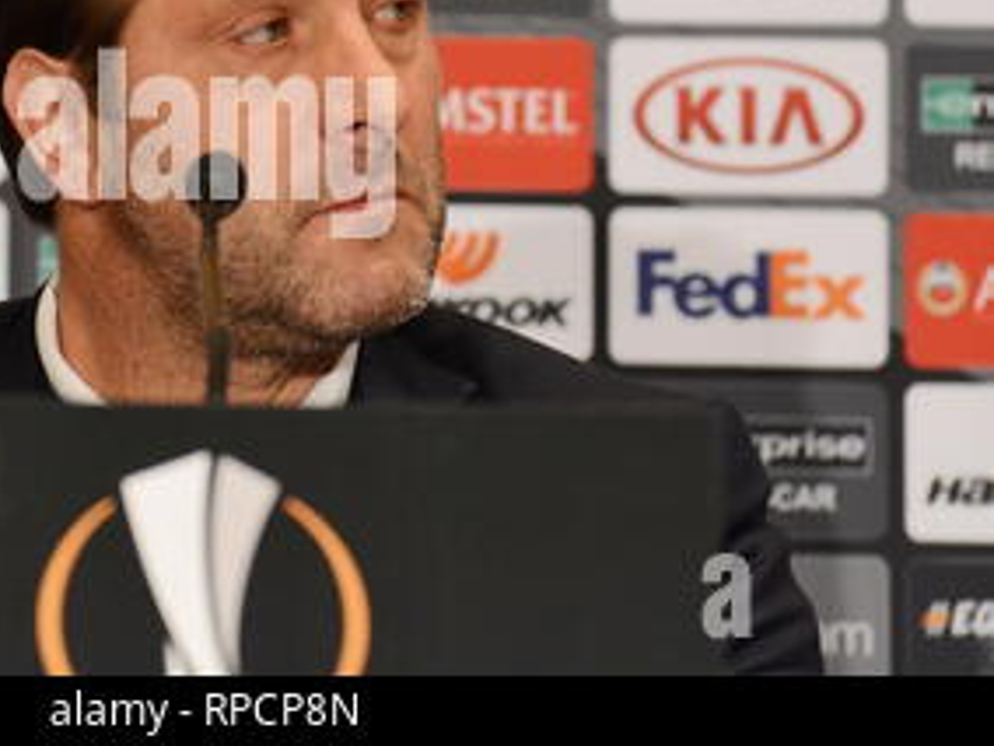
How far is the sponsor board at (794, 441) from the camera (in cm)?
444.5
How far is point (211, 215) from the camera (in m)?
2.271
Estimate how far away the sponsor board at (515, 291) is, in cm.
444.1
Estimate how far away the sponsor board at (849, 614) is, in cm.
446.1
